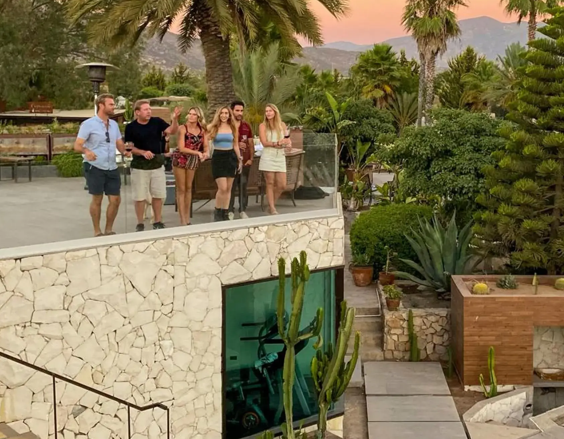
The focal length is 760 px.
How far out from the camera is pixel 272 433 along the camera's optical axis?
11280 millimetres

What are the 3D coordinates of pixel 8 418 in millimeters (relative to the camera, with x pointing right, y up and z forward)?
(-2939, -2141, 8817)

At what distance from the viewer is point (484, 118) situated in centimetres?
1716

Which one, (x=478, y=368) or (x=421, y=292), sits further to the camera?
(x=421, y=292)

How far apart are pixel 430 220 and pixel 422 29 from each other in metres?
16.2

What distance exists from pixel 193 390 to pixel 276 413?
5.28ft

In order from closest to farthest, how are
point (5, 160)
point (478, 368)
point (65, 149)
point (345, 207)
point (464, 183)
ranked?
point (5, 160) < point (65, 149) < point (478, 368) < point (464, 183) < point (345, 207)

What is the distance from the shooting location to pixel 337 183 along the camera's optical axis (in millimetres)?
12046

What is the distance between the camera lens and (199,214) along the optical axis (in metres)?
10.3

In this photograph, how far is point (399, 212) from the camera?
17.7 m

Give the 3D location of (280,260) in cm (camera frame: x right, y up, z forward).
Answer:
(-1, -55, 1053)

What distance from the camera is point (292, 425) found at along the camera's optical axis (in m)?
11.5

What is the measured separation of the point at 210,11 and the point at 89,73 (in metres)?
4.98

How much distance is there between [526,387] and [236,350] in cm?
573

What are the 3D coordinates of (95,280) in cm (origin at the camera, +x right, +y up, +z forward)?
(-217, -70, 930)

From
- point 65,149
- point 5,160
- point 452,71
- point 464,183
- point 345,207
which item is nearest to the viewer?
point 5,160

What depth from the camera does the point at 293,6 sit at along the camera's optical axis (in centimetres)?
1583

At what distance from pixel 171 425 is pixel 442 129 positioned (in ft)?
31.1

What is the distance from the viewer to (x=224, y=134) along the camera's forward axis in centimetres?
1037

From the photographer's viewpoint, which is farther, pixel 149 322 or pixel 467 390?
pixel 467 390

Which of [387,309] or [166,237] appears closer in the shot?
[166,237]

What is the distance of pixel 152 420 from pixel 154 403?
0.27 metres

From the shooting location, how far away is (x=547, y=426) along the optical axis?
37.9ft
